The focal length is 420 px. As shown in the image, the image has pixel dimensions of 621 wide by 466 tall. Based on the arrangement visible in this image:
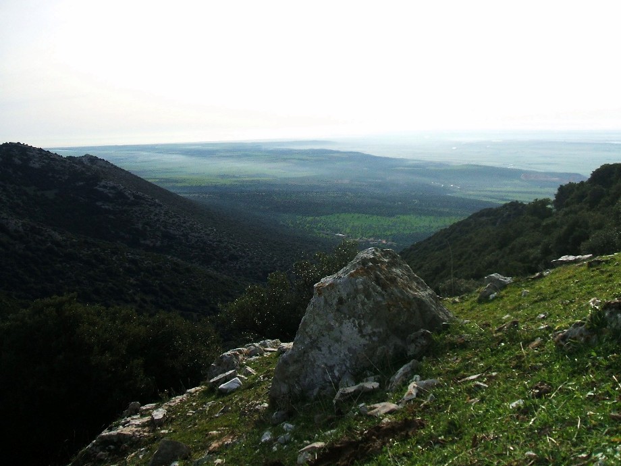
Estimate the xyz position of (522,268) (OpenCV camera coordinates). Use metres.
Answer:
(10.41, 1.74, 20.55)

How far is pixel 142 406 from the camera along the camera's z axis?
464 inches

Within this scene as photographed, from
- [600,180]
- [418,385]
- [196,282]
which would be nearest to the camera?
[418,385]

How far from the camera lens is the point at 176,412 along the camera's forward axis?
10586mm

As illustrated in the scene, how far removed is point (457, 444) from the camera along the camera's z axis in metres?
4.11

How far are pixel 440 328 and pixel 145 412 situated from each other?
8043mm

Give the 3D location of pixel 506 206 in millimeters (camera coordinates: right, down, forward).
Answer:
(22384, -3044, 47656)

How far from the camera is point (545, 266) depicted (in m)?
19.2

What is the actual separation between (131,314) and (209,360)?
16.0 feet

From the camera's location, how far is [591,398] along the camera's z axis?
4043 millimetres

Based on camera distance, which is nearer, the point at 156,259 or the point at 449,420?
the point at 449,420

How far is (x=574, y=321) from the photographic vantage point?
20.3ft

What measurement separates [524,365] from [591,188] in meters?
32.0

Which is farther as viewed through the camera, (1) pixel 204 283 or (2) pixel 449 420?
(1) pixel 204 283

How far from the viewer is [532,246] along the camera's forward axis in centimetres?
2642

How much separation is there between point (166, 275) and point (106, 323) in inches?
953

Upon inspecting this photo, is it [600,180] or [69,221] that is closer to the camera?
[600,180]

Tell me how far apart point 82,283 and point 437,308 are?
108 ft

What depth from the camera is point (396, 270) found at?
9.14 metres

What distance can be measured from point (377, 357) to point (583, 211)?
24.2m

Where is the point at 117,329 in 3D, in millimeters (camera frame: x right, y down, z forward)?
(-7270, 3616, 15695)

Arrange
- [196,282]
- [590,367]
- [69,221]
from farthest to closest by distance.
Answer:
[69,221], [196,282], [590,367]

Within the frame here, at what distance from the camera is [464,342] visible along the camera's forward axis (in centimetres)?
715
